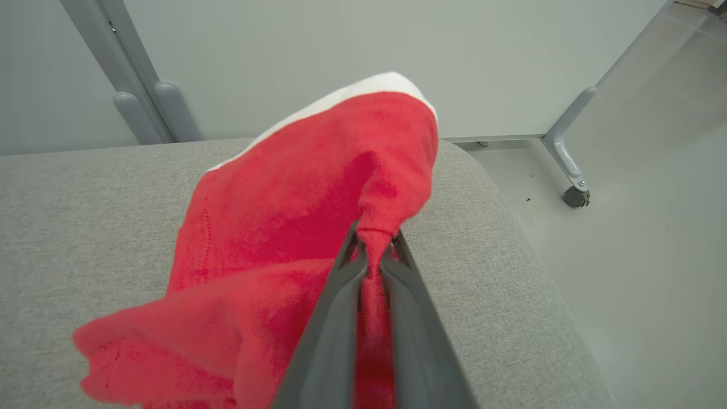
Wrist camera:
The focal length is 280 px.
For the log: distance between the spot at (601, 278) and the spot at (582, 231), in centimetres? approx. 11.8 centimetres
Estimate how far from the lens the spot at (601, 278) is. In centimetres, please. approx. 59.9 centimetres
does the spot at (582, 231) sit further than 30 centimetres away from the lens yes
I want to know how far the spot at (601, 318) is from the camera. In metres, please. approx. 0.543 metres
